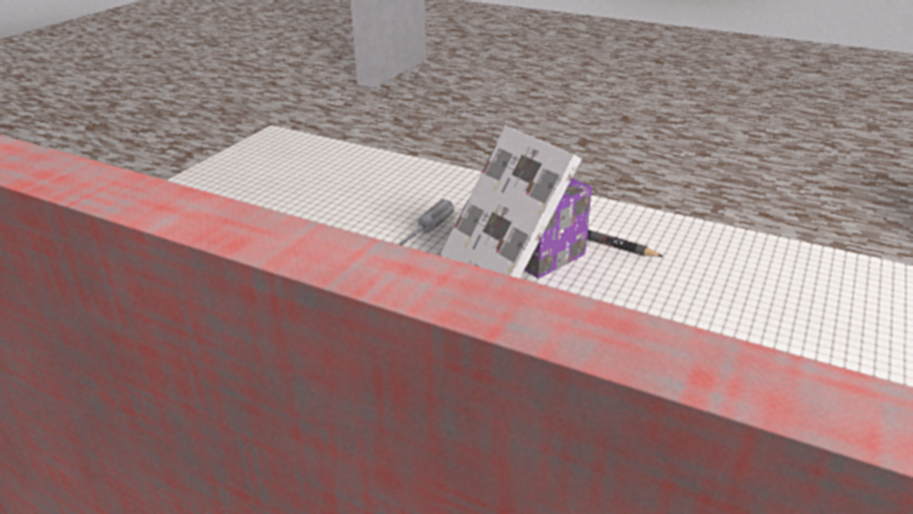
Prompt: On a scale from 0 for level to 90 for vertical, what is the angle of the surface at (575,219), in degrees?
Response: 90

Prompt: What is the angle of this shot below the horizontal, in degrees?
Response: 32

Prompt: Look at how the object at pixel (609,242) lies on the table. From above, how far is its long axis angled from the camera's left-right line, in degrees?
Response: 32

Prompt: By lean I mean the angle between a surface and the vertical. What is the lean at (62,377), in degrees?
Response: 0

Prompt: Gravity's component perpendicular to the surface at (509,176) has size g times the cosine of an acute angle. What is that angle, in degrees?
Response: 53

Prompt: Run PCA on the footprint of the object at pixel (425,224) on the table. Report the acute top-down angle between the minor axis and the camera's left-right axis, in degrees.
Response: 31

